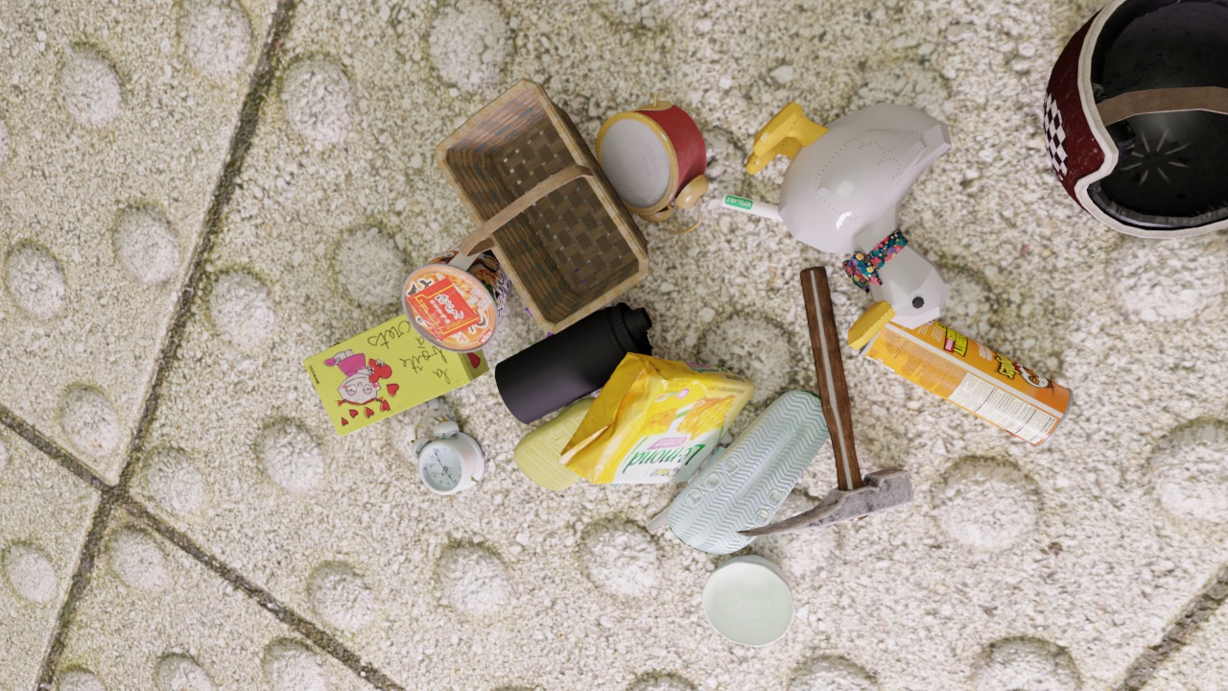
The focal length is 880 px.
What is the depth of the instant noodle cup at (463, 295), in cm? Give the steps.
Edges: (401, 294), (509, 294)
True span across the line of sight: about 13.4 cm
Span in pixels = 509 - 401 = 108 px
Distance = focal length * true span / span in pixels = 880 * 13.4 / 108 = 109.2 cm
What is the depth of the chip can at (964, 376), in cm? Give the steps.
Edges: (881, 329), (1060, 421)
True span across the line of sight: about 22.5 cm
Span in pixels = sqrt((1060 - 881)^2 + (421 - 329)^2) = 201 px
Distance = focal length * true span / span in pixels = 880 * 22.5 / 201 = 98.5 cm
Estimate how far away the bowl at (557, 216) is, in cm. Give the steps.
Edges: (572, 165), (572, 281)
True span across the line of sight: about 14.2 cm
Span in pixels = 281 - 165 = 116 px
Distance = focal length * true span / span in pixels = 880 * 14.2 / 116 = 107.7 cm
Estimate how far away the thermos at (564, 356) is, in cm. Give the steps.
Edges: (502, 399), (652, 322)
True span across the line of sight: about 20.4 cm
Span in pixels = sqrt((652 - 502)^2 + (399 - 322)^2) = 169 px
Distance = focal length * true span / span in pixels = 880 * 20.4 / 169 = 106.2 cm
